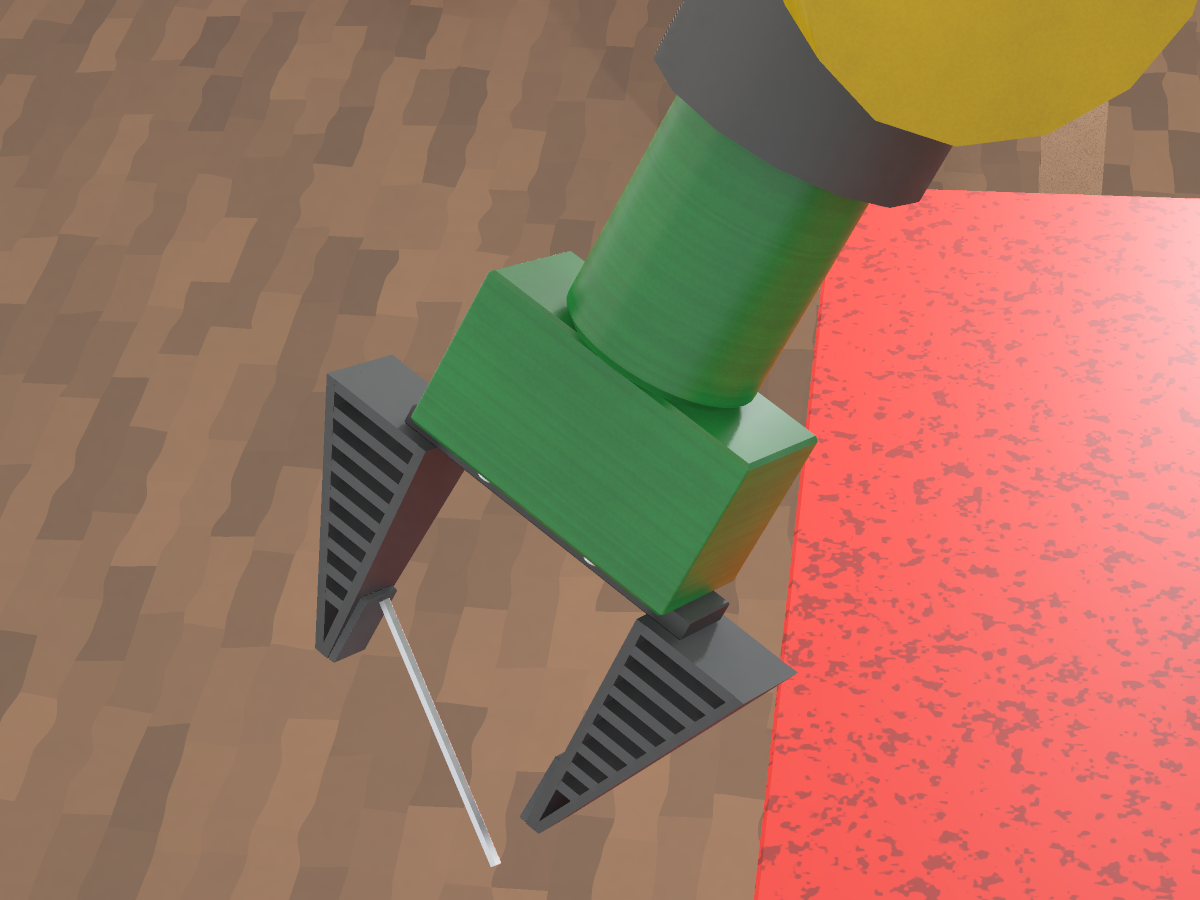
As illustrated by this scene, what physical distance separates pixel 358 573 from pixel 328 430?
0.04 meters

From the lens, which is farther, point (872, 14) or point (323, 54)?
point (323, 54)

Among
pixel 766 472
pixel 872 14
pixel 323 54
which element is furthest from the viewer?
pixel 323 54

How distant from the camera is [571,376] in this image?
2.395ft

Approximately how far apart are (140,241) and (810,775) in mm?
2133

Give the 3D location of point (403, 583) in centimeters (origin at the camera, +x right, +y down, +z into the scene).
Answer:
(-18.1, 12.3, 283.2)

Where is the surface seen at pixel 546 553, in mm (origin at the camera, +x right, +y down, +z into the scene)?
(-50, 96, 2864)

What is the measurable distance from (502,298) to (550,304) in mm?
12

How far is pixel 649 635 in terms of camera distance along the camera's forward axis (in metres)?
0.74

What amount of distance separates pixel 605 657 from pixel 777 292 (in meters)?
2.04

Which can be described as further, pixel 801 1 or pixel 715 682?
pixel 715 682

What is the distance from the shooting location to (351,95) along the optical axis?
11.877 feet

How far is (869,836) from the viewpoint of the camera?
130.5 cm

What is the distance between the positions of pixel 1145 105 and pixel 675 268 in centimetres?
292.9

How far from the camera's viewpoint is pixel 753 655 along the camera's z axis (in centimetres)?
75.1

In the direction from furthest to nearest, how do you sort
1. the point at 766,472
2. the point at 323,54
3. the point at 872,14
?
the point at 323,54 → the point at 766,472 → the point at 872,14

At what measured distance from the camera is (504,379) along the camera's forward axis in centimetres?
73.9

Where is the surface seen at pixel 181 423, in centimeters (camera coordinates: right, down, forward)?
(-41.6, -2.6, 305.9)

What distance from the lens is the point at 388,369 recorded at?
2.581 ft

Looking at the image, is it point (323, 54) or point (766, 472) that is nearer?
point (766, 472)

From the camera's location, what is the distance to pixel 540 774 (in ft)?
8.55

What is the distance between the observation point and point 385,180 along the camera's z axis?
11.322ft
